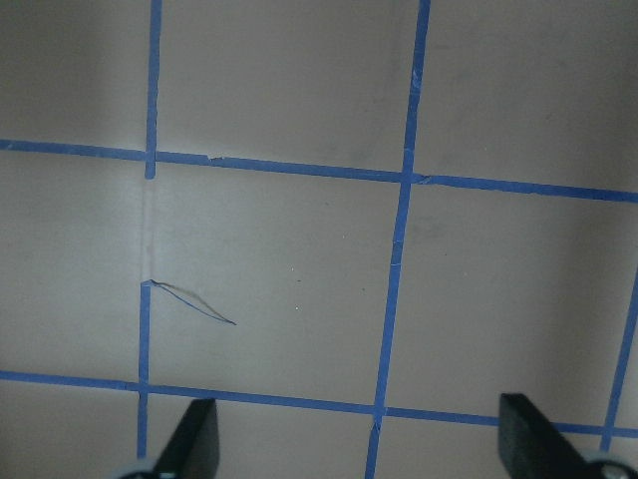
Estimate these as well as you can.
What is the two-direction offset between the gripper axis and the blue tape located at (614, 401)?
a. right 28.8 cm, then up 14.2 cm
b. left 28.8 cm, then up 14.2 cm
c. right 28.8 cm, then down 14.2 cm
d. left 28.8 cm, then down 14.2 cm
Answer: c.
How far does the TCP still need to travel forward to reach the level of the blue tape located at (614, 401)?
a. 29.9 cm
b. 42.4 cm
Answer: a.
